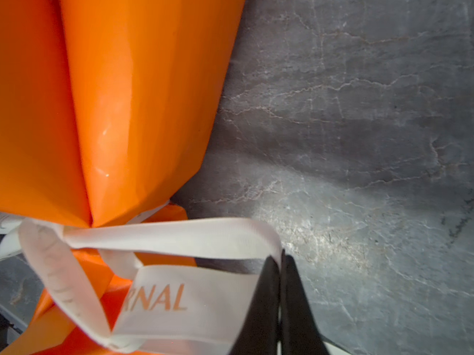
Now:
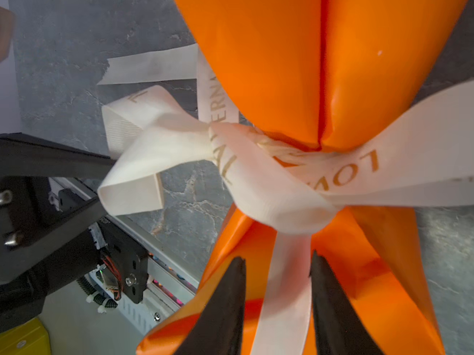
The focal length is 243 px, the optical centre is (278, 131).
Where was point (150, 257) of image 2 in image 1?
[10, 327]
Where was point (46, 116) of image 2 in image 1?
out of view
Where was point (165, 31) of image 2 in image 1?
hidden
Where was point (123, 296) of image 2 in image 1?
out of view
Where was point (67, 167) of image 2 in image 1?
moved
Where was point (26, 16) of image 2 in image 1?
out of view
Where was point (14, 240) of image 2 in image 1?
out of view
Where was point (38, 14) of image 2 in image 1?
out of view
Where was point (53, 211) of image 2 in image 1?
out of view
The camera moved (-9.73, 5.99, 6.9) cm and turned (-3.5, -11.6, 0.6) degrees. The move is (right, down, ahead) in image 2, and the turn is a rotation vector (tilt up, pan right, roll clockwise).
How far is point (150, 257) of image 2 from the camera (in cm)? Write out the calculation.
In image 1: (10, 327)
Lens distortion: small, but non-square pixels can throw off triangulation
Depth ~ 28.2 cm
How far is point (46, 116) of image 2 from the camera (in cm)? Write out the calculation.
In image 1: out of view, so can't triangulate
Depth ~ 37.1 cm
